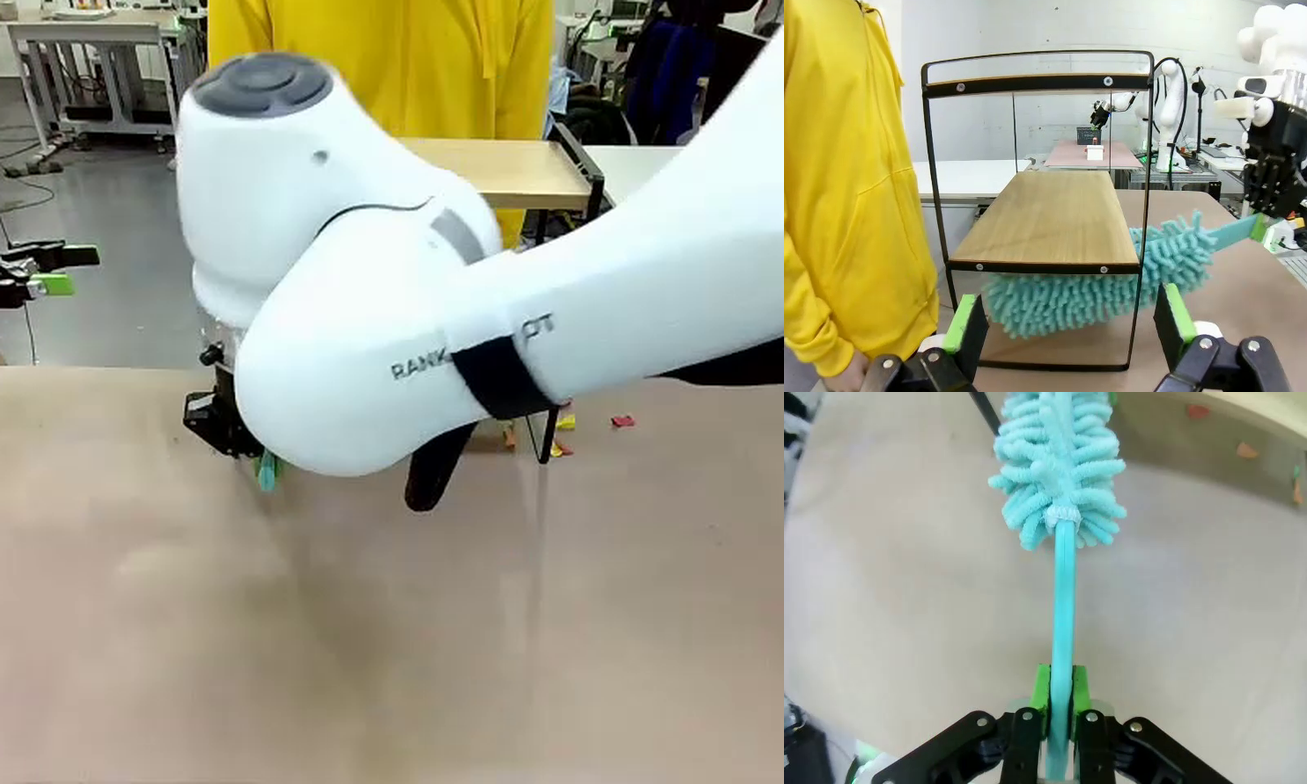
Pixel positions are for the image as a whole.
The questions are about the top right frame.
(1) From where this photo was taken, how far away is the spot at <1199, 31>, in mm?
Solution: 2917 millimetres
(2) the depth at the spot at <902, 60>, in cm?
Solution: 165.8 centimetres
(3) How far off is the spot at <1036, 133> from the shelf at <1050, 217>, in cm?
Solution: 312.2 centimetres
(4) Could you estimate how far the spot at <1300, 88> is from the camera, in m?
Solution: 0.277 metres
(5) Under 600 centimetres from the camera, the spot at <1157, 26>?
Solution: Yes
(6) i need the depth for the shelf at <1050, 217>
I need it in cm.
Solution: 42.8 centimetres
